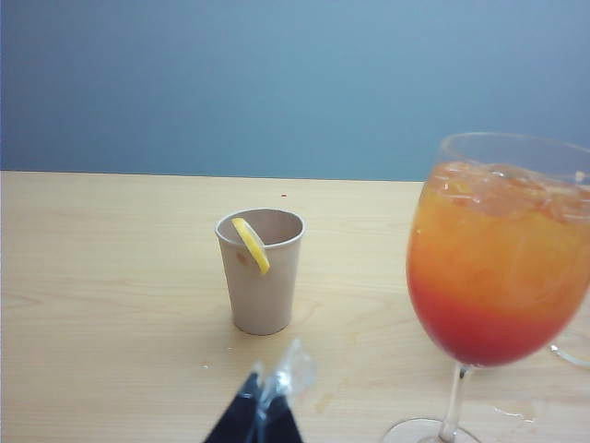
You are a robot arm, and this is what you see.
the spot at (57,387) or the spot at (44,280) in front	spot at (57,387)
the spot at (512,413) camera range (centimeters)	29.9
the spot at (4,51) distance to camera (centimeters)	65.4
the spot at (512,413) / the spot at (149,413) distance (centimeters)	25.5
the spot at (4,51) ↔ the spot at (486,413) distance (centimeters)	80.5
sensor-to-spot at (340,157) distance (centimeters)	73.5
